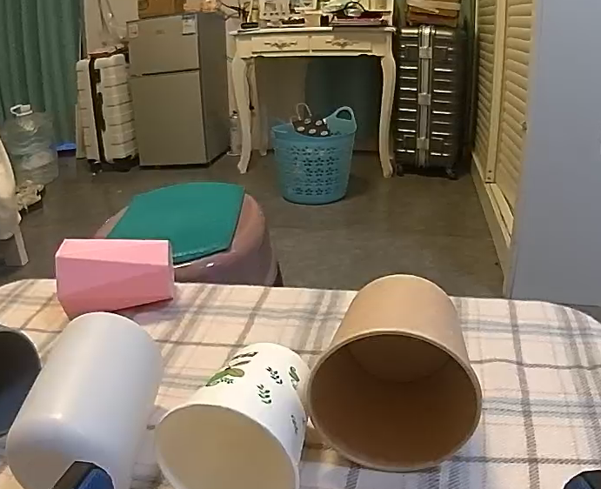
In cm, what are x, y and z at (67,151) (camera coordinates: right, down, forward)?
(-154.8, -64.7, 330.8)

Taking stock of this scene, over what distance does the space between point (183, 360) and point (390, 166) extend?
2.223m

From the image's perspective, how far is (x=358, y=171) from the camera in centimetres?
258.0

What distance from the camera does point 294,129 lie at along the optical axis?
2.192 metres

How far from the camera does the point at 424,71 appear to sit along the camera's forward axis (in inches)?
89.12

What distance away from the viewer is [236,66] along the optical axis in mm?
2446

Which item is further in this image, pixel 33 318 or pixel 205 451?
pixel 33 318

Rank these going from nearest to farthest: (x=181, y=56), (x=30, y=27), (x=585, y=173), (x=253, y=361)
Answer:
1. (x=253, y=361)
2. (x=585, y=173)
3. (x=181, y=56)
4. (x=30, y=27)

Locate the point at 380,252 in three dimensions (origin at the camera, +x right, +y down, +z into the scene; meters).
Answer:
(0.262, 0.026, 1.754)

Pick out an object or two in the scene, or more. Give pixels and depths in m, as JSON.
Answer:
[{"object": "leaf-printed cup", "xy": [237, 435], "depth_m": 0.224}, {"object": "brown cup", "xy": [397, 374], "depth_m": 0.329}, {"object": "pink cup", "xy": [115, 274], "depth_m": 0.418}, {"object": "white cup", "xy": [89, 409], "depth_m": 0.238}]

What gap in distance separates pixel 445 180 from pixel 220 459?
7.763 feet

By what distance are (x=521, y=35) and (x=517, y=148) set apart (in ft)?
1.157

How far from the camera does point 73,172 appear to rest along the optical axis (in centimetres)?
295.4

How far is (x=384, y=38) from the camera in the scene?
7.397 ft

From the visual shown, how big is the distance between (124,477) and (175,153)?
2.675 meters

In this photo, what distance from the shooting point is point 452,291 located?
1.496m

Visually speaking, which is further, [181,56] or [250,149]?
[250,149]

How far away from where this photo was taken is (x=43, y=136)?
274.1 cm
